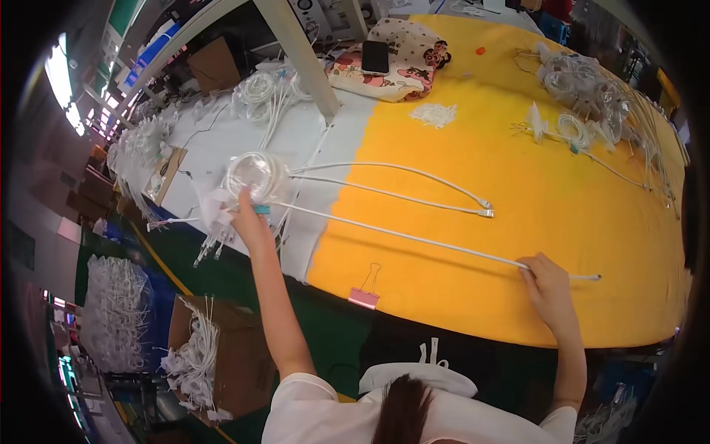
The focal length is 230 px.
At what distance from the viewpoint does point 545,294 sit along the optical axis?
0.196 meters

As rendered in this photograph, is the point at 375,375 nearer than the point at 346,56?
Yes

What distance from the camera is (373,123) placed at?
0.500 meters

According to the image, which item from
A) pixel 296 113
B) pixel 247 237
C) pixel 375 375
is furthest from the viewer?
pixel 296 113

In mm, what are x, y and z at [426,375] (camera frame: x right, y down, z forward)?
(139, 301, 337)

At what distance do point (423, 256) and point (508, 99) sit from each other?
0.466 m

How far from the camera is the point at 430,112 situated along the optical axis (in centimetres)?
46.3

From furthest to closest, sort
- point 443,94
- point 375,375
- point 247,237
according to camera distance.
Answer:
point 443,94
point 375,375
point 247,237

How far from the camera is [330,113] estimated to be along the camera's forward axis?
533 millimetres

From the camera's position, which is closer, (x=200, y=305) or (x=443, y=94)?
(x=443, y=94)

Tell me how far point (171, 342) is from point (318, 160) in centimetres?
117.3

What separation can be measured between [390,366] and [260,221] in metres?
0.369

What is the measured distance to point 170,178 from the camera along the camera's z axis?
737mm

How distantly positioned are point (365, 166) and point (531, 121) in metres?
0.405

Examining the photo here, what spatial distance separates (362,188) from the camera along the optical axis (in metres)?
0.449

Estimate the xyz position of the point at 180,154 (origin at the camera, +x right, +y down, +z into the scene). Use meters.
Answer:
(-0.772, -0.279, 0.767)

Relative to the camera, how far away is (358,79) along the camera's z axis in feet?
1.642

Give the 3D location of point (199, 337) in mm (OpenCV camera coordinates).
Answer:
(-731, 570, 771)

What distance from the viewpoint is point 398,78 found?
46.8 centimetres

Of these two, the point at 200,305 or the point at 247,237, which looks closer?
the point at 247,237

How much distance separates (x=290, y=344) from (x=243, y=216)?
0.218 metres

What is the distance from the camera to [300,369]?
309 mm

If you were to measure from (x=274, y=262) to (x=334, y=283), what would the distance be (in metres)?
0.119
